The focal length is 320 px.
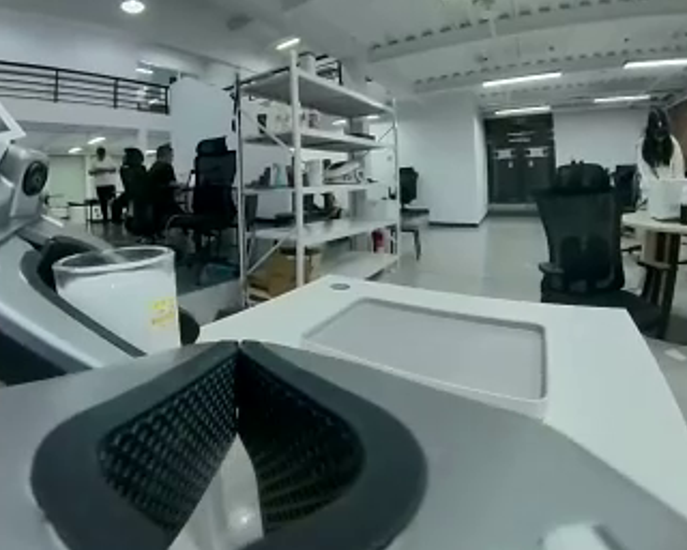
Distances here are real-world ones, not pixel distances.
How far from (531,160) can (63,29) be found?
830.6cm

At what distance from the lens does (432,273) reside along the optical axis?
2984 mm

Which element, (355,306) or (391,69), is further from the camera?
(391,69)

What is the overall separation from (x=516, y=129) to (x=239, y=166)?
17.078ft

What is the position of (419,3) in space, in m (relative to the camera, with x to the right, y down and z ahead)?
(0.765, -2.108, 2.113)

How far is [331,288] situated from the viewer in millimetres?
697

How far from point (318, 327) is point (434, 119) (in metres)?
5.345

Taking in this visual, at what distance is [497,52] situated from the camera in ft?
10.589

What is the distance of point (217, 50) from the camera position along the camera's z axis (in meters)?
5.015

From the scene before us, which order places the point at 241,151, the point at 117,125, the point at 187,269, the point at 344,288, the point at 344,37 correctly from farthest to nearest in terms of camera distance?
1. the point at 117,125
2. the point at 344,37
3. the point at 187,269
4. the point at 241,151
5. the point at 344,288

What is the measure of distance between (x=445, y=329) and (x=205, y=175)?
199.1 cm

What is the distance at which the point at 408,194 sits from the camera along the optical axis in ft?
16.828

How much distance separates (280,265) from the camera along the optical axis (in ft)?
5.857

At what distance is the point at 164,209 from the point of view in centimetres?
208.7

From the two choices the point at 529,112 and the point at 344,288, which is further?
the point at 529,112

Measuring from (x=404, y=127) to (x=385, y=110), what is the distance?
289.2 centimetres

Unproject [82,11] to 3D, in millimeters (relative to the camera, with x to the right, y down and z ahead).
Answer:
(-3997, -4123, 2912)

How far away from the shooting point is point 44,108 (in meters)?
3.281

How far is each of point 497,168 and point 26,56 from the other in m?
8.259

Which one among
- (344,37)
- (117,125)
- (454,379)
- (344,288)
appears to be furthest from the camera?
(117,125)

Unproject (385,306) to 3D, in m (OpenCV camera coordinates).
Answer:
(0.069, 0.051, 0.557)

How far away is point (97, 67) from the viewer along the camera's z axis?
12.394 feet

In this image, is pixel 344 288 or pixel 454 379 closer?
pixel 454 379
